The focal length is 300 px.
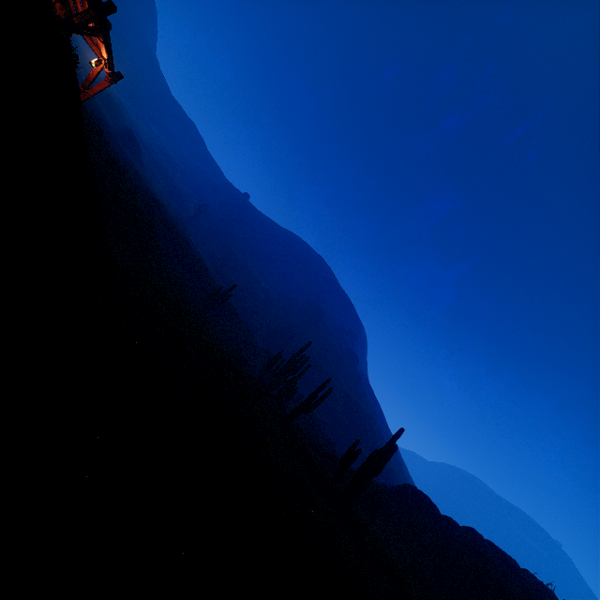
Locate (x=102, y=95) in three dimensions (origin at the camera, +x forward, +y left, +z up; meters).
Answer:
(52.88, 34.78, 36.10)

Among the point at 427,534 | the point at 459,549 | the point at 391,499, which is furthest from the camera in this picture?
the point at 391,499

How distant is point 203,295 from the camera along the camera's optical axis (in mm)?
34094

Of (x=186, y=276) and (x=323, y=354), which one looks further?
(x=323, y=354)

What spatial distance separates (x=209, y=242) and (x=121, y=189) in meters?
51.3

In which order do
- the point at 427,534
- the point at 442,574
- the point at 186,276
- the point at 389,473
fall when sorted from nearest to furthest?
1. the point at 442,574
2. the point at 427,534
3. the point at 186,276
4. the point at 389,473

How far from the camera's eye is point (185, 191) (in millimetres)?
77938

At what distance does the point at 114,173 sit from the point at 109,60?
22.0 feet

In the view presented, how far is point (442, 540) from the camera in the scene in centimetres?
1861

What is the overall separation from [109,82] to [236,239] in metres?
66.5

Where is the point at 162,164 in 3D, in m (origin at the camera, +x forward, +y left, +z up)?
(74.69, 34.19, 33.73)

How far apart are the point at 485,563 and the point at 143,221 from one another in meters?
28.2

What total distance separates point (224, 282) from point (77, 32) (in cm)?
4883

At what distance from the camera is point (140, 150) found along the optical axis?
53531 millimetres

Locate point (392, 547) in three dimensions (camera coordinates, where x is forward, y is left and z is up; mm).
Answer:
(14562, -4483, -12037)

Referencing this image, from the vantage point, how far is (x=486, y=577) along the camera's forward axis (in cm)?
1584

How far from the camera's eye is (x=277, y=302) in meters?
70.4

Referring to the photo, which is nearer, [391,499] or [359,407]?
[391,499]

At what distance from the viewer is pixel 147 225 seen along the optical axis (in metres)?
18.5

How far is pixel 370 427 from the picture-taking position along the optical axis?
2229 inches

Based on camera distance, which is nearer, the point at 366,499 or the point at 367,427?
the point at 366,499

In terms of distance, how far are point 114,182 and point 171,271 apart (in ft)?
41.5

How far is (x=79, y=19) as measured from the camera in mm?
8562
